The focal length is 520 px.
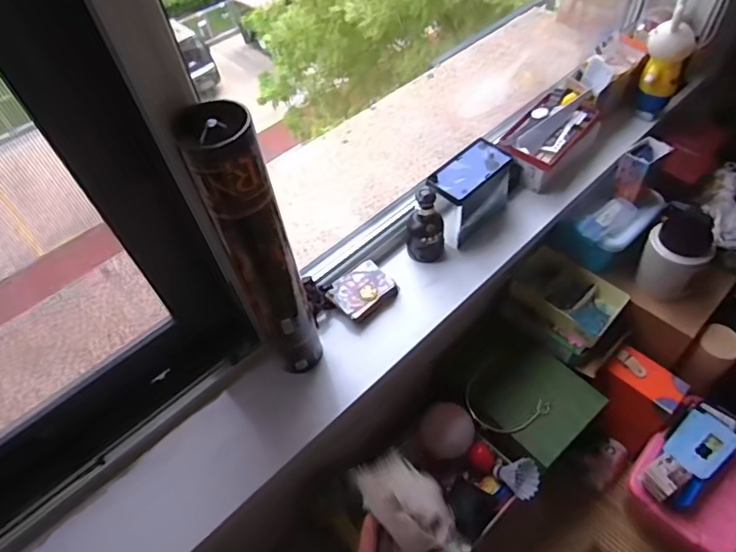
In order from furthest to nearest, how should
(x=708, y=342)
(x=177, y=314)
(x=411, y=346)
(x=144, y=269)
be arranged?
(x=708, y=342) → (x=411, y=346) → (x=177, y=314) → (x=144, y=269)

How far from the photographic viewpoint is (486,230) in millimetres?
859

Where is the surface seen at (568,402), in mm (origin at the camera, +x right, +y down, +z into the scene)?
(364, 228, 908)

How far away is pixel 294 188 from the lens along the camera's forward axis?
961mm

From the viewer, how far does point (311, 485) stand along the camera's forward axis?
950mm

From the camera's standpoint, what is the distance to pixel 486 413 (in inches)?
36.38

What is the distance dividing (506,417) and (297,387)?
1.310 ft

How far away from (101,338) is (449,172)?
581 mm

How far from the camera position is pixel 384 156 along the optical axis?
1.007 m

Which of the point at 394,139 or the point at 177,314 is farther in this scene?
the point at 394,139

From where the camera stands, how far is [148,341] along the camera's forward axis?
0.697 metres

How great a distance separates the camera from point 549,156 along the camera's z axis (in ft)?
2.806

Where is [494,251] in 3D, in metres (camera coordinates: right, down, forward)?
(0.209, -0.041, 0.838)

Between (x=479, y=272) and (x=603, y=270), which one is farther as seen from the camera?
(x=603, y=270)

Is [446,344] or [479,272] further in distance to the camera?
[446,344]

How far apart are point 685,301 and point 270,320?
0.746m

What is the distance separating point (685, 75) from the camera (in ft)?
3.373

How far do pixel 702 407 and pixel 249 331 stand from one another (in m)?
0.829

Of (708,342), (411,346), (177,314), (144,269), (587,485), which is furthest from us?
(587,485)

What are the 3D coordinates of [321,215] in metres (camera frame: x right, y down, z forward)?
(-0.078, -0.105, 0.895)

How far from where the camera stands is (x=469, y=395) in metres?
0.946

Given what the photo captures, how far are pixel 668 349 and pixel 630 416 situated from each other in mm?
150

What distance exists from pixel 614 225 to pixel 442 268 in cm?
34.7
